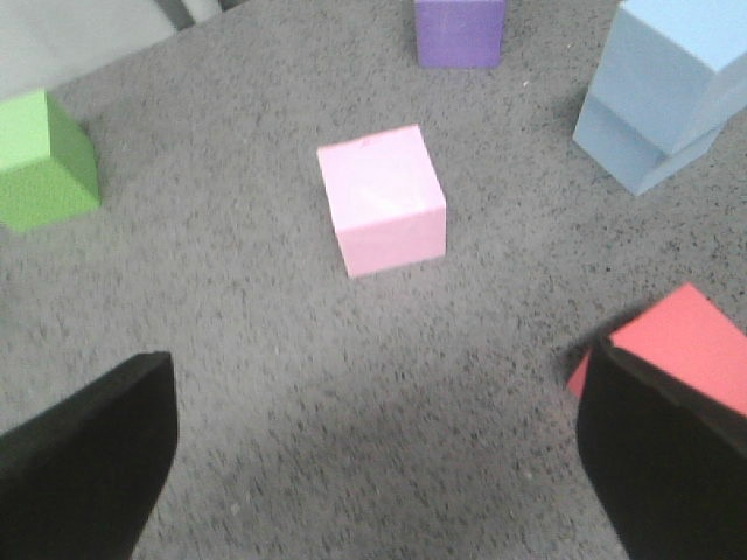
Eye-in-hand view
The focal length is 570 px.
1. If the gripper drifted off the blue block at [608, 139] and ended up over the pink cube at [388, 203], which way did it drift, right or left?
left
2. Filling the blank in 'the blue block at [608, 139] is to the ___ of the lilac cube at [460, 32]', which word makes it false, left or right?
left
